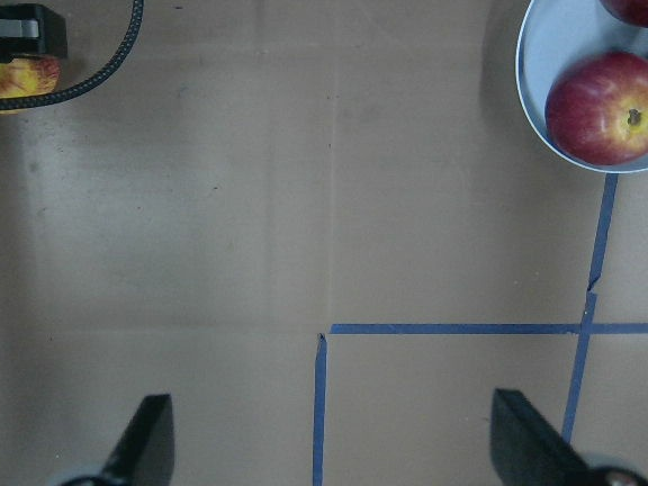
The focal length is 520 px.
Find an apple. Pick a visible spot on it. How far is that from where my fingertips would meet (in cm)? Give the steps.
Where the fingertips would meet: at (330, 408), depth: about 16.0 cm
Apple: at (596, 104), depth: about 34.7 cm
Forward = object depth - fingertip depth = 34.7 - 16.0 = 18.7 cm
Right of the fingertips: about 19.1 cm
Down from the fingertips: about -13.3 cm
Straight-line distance = sqrt(forward^2 + right^2 + down^2) = sqrt(18.7^2 + 19.1^2 + (-13.3)^2) = 29.9 cm
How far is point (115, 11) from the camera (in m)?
0.391
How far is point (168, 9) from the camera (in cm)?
39.0
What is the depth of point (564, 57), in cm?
39.6
